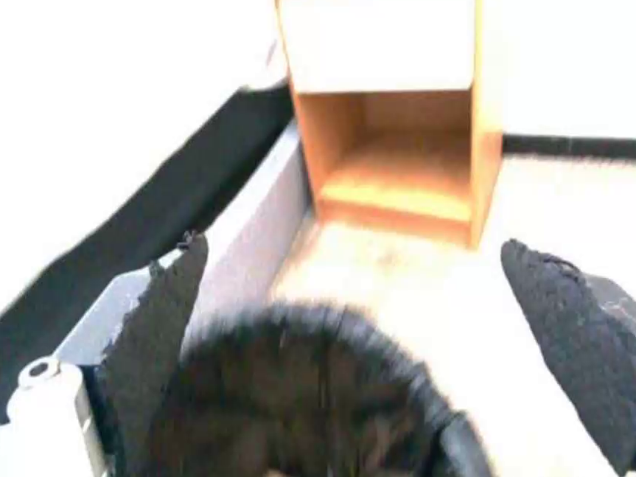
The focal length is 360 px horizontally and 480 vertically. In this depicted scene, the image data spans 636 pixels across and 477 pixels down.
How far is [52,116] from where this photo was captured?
0.451 meters

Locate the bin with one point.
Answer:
[297,395]

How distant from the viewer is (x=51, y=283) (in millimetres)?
483

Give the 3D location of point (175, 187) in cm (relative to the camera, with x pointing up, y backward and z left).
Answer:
(6.5, -62.2, 24.5)

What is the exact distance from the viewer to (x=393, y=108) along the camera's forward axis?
40.31 inches

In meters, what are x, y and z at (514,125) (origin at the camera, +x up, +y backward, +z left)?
(0.214, -0.900, -0.496)

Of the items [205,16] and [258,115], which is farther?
[258,115]

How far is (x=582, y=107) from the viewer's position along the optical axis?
2.650 ft

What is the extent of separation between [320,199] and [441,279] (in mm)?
341

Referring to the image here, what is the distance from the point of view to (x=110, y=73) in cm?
50.1

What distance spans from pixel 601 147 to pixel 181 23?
0.904 metres

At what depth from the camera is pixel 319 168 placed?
900 mm

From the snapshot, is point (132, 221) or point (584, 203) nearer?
point (132, 221)

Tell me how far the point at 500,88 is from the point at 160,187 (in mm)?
693

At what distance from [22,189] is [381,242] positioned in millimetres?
643

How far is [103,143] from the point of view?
1.646ft

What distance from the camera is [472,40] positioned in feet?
1.867

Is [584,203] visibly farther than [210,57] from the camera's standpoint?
Yes
